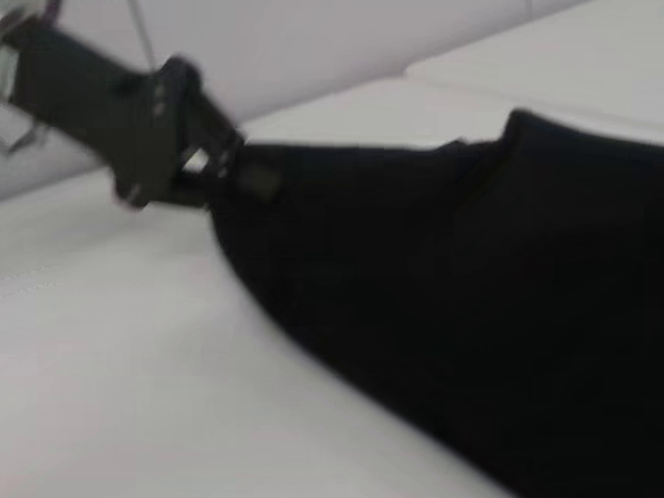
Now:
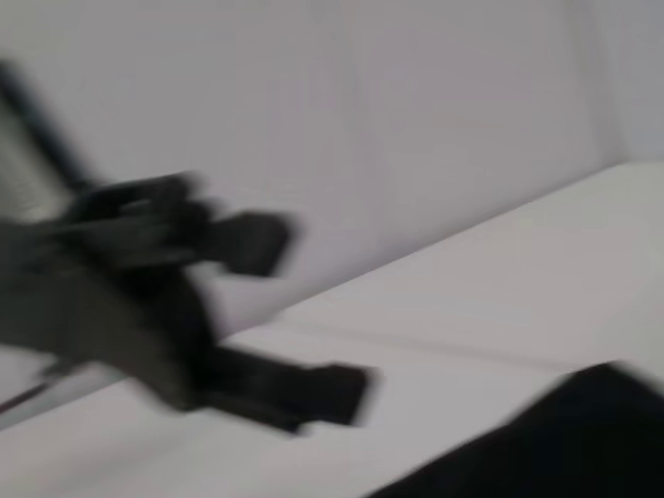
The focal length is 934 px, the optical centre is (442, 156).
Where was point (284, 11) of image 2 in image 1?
out of view
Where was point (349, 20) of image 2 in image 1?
out of view
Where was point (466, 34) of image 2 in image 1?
out of view
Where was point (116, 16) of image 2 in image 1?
out of view
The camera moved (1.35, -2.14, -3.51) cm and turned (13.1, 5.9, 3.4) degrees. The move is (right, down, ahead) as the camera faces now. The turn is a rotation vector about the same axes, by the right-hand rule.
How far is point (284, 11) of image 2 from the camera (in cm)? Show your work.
Match in image 1: out of view, so can't triangulate
Depth ≈ 90.3 cm
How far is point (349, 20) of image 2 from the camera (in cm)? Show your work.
Match in image 1: out of view, so can't triangulate
Depth ≈ 95.0 cm
